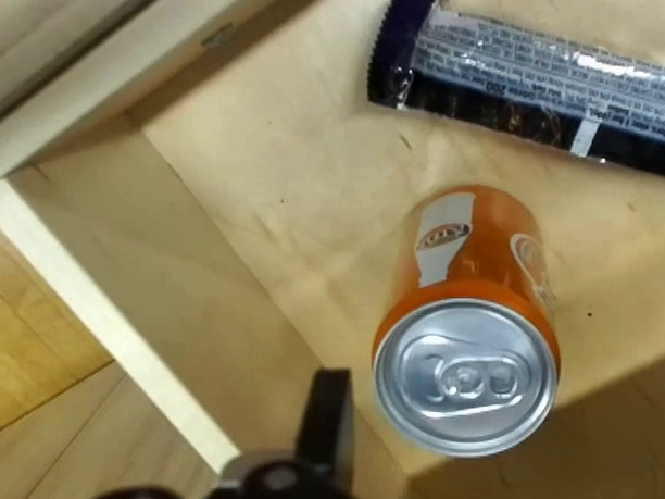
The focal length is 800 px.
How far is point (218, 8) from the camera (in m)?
0.200
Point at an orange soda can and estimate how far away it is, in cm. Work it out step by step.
Pixel: (466, 351)
Opposite edges: (383, 320), (551, 320)
Apparent span = 551 - 383 = 168 px
True span ~ 4.8 cm
Depth = focal length * true span / apparent span = 800 * 4.8 / 168 = 22.9 cm
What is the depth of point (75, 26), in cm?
19.0
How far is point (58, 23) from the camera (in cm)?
18.9
